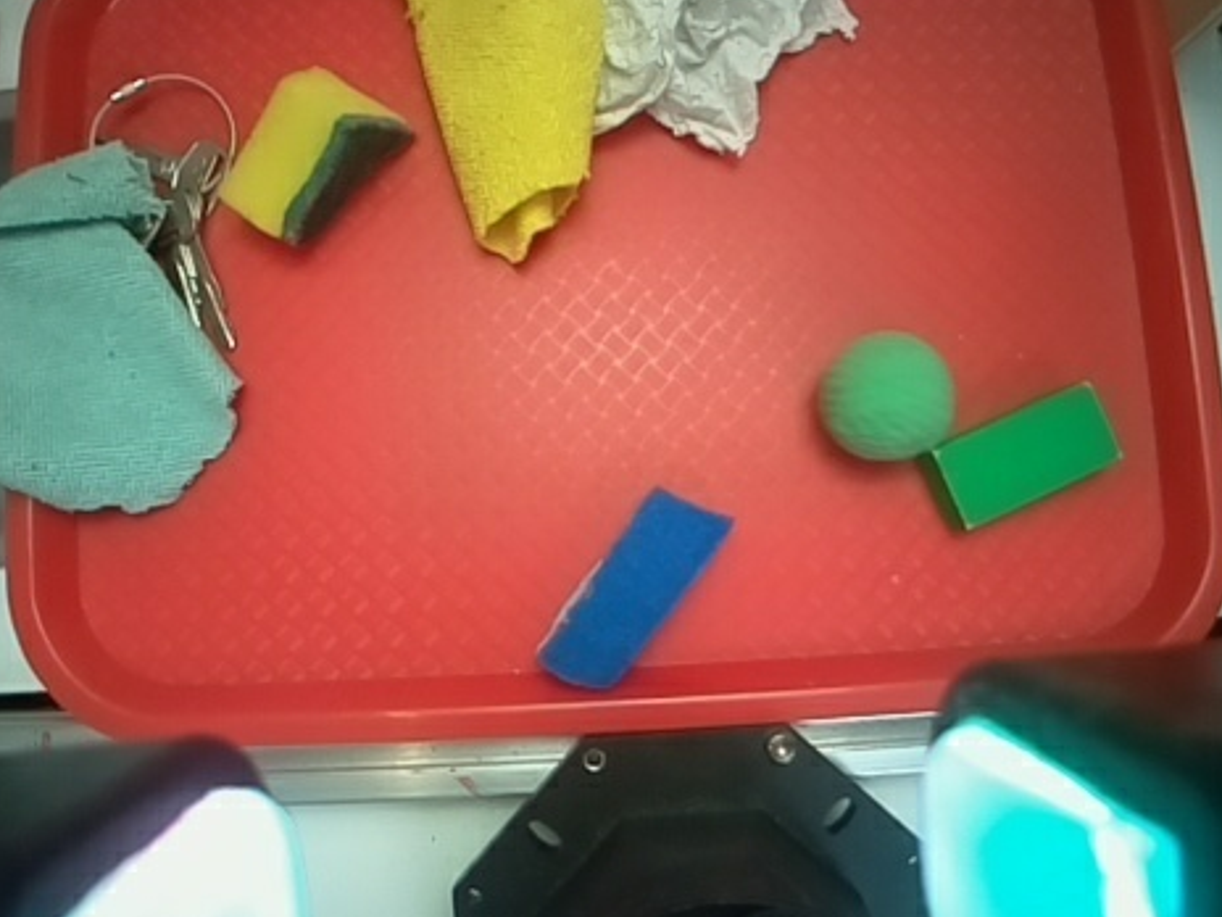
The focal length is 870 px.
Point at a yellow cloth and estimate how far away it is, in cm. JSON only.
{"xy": [496, 22], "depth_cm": 30.2}
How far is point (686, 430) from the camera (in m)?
0.308
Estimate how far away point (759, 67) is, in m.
0.314
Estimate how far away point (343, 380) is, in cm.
30.7
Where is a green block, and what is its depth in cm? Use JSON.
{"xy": [1020, 454], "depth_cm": 29.4}
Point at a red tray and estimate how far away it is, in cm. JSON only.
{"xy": [480, 604], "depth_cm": 30.1}
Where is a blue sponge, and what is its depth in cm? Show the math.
Position in the image: (636, 588)
Endpoints: (568, 684), (696, 506)
Size in pixels = sqrt((696 - 568)^2 + (684 - 506)^2) = 219 px
Real size: about 7.1 cm
Distance from the camera = focal length * real size / size in pixels = 870 * 7.1 / 219 = 28.2 cm
